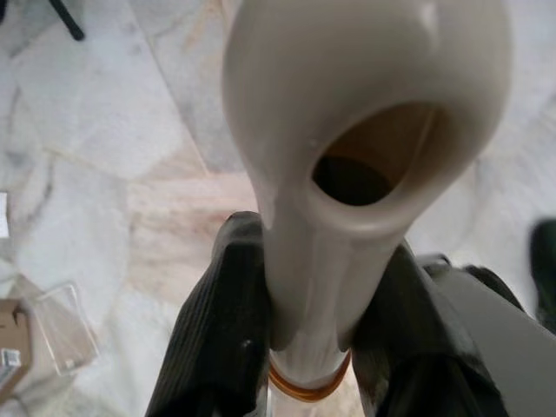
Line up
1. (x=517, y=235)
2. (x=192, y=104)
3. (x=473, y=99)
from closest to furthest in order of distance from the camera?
1. (x=473, y=99)
2. (x=517, y=235)
3. (x=192, y=104)

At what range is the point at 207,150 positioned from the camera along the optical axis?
0.719 metres

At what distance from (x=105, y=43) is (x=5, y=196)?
16.71 inches

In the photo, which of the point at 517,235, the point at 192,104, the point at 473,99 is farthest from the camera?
the point at 192,104

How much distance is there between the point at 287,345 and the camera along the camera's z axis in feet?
0.241

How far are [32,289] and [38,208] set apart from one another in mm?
185

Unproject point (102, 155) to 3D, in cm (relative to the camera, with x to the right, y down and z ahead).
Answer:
(-39.1, -11.4, 77.1)

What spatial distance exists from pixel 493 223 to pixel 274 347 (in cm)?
64.5

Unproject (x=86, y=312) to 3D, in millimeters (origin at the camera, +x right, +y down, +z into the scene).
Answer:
(-430, 231, 780)

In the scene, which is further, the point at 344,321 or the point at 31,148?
the point at 31,148

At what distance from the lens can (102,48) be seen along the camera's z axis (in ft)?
2.556

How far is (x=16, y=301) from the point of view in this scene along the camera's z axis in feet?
2.663

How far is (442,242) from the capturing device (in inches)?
24.41

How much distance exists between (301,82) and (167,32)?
0.808m

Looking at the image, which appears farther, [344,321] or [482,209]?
[482,209]

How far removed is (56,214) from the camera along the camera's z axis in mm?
794

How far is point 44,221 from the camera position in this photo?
0.800m

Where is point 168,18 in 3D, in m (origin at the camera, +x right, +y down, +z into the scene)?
(-0.234, -0.396, 0.736)

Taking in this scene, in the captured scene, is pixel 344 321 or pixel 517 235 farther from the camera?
pixel 517 235

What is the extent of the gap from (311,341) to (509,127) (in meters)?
0.679

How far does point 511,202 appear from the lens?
0.602 m

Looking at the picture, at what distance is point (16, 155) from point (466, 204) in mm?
967

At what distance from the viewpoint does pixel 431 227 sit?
623 mm
